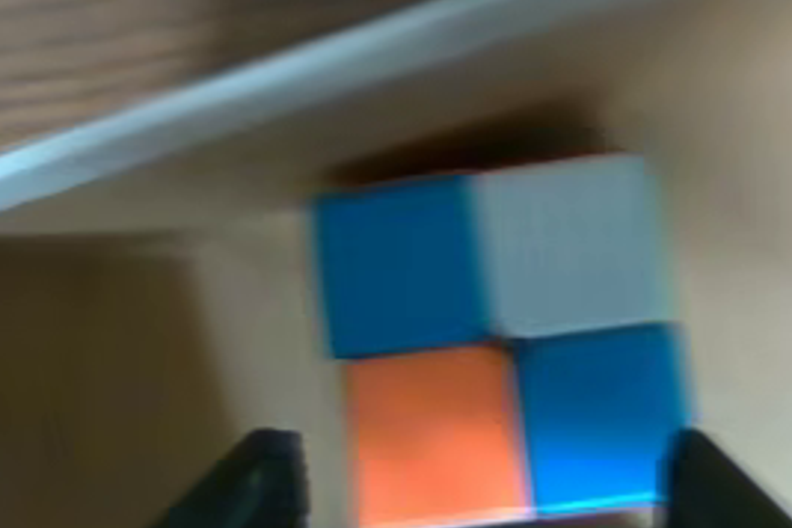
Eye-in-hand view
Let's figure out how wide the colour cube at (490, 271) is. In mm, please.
46 millimeters wide.
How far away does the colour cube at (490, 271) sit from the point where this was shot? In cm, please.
13.7 centimeters or so.
